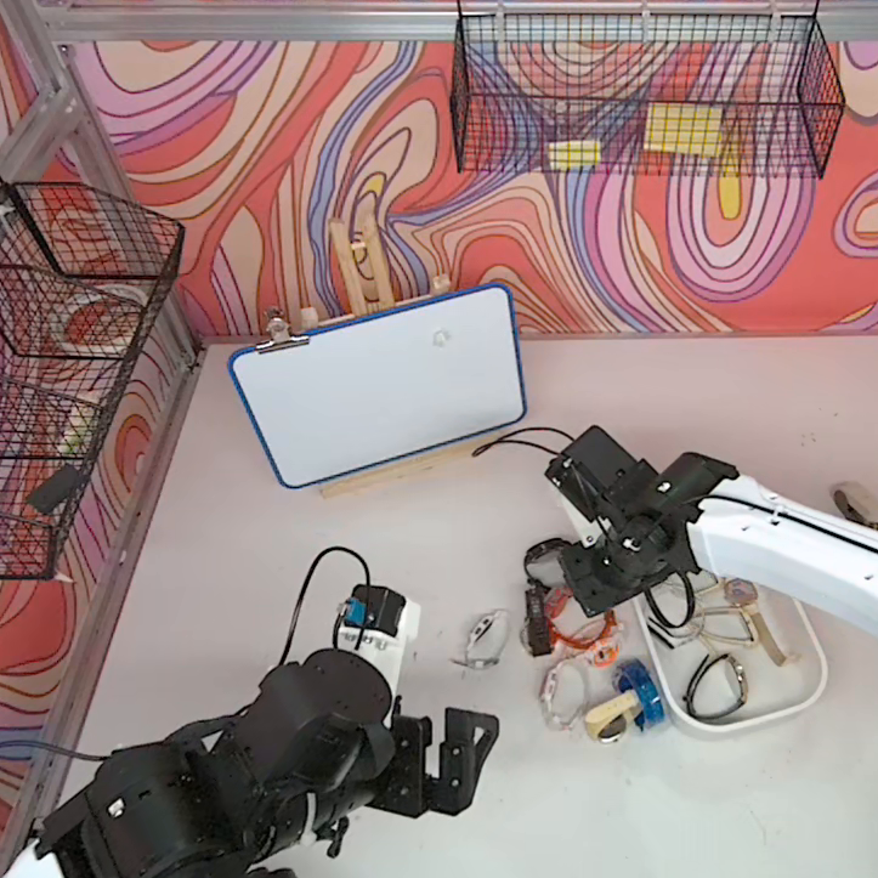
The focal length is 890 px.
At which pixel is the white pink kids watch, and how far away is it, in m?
(560, 691), 0.905 m
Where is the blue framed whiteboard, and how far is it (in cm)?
(377, 389), 91.2 cm
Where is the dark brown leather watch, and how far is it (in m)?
(537, 621), 0.906 m
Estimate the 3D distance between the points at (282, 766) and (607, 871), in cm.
45.5
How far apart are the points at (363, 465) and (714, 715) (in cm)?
48.2
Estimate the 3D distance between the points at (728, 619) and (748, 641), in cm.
3.4
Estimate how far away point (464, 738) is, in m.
0.603
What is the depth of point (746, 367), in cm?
126.7
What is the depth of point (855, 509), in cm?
102.6
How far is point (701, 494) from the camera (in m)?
0.646
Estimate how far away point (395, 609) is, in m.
0.621
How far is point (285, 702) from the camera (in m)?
0.483
